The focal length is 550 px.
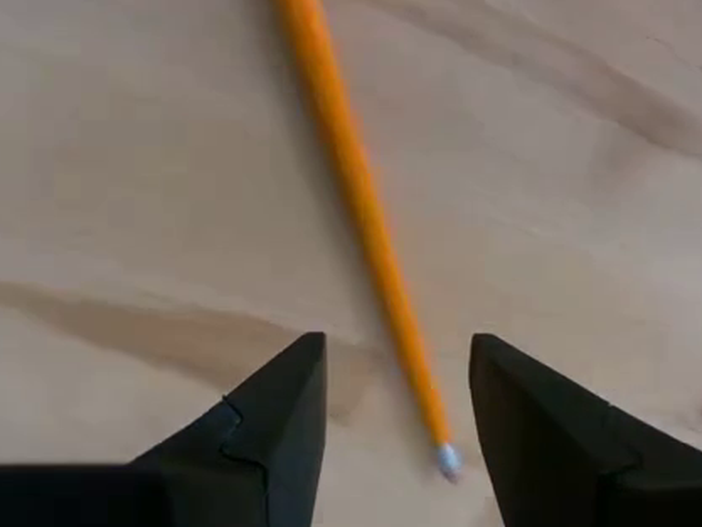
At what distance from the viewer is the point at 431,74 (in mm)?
126

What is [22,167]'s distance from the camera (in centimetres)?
12.2

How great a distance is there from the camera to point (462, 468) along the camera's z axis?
20.6 centimetres

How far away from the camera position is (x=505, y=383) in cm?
8.3

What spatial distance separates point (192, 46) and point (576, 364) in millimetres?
154

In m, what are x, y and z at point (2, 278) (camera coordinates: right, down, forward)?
(-0.087, 0.004, 0.136)

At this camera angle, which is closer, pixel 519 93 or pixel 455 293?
pixel 519 93

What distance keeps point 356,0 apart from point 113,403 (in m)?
0.130

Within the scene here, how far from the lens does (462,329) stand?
0.169 metres

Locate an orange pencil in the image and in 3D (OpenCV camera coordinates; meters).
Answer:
[354,194], at (0.001, -0.017, 0.137)

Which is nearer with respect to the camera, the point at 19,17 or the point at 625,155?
the point at 19,17

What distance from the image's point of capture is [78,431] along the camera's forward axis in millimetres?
166

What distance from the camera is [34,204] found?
0.417 ft

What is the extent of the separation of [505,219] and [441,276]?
24 mm

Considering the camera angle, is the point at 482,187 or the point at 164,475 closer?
the point at 164,475

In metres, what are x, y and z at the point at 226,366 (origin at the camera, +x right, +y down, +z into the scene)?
(-0.037, 0.030, 0.162)

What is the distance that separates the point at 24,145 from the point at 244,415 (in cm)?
9.0

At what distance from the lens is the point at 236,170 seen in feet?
0.429
